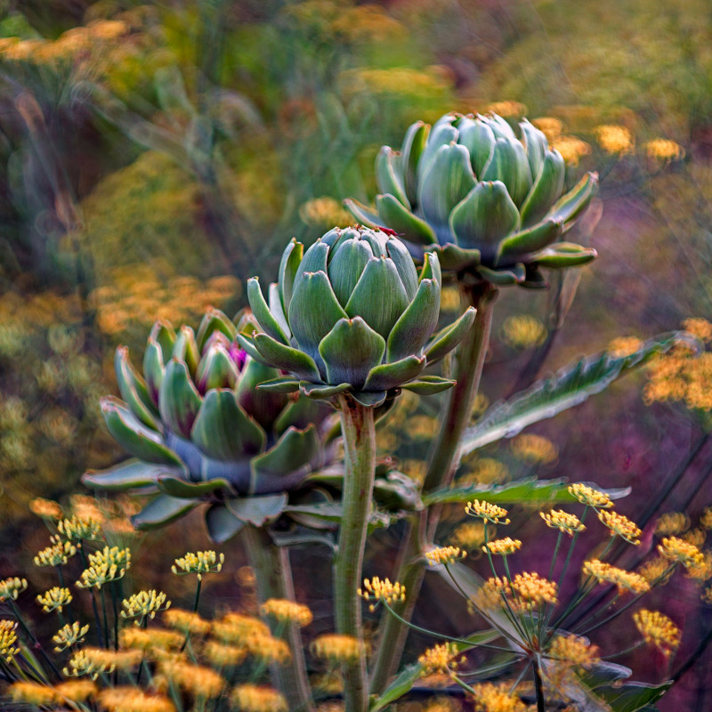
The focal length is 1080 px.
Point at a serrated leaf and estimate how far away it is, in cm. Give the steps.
Location: (562, 391)
Edges: (460, 444), (684, 332)
Size in pixels = sqrt((684 - 460)**2 + (444 - 332)**2) = 250 px
Actual size ~ 11.0 cm
Distance = focal length * actual size / size in pixels = 1080 * 11.0 / 250 = 47.5 cm
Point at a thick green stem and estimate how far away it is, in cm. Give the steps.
Location: (435, 478)
Edges: (378, 691), (492, 286)
Size in pixels = sqrt((492 - 378)**2 + (691 - 286)**2) = 421 px
Actual size ~ 17.8 cm
Distance = focal length * actual size / size in pixels = 1080 * 17.8 / 421 = 45.7 cm
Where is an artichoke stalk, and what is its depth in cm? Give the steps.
Location: (483, 251)
Edges: (376, 691), (497, 117)
Size in pixels = sqrt((497 - 376)**2 + (691 - 117)**2) = 587 px
Actual size ~ 24.1 cm
Distance = focal length * actual size / size in pixels = 1080 * 24.1 / 587 = 44.3 cm
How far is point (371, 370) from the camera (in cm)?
38.7
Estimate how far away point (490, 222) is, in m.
0.429
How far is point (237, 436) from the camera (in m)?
0.441
